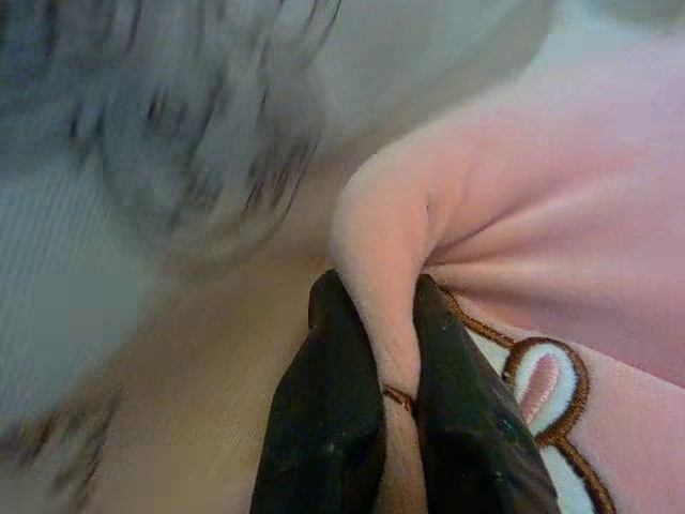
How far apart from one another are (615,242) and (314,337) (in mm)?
78

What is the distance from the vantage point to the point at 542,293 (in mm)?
97

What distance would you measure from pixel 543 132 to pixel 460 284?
41 mm

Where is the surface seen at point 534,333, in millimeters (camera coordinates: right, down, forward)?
(42, 17, 95)

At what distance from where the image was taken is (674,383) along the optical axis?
0.291 feet

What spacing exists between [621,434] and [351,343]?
58 mm

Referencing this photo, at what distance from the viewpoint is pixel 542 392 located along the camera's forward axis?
85 millimetres

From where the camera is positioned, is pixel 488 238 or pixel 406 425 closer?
pixel 406 425

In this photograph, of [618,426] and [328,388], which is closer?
[328,388]

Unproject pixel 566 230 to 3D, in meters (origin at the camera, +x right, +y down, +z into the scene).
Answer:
(0.051, -0.006, 0.099)

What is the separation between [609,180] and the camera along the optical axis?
0.333 feet

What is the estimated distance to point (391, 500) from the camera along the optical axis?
59mm

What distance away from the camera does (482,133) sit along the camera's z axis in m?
0.098

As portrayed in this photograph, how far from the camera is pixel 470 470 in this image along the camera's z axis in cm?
5.5

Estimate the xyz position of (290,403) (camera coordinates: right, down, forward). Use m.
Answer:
(-0.008, 0.021, 0.060)

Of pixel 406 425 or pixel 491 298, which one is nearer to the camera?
pixel 406 425

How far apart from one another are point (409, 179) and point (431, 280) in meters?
0.020

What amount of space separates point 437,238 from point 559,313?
34mm

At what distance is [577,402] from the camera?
85 mm

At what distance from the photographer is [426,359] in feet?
0.212

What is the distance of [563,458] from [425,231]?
4.9 centimetres
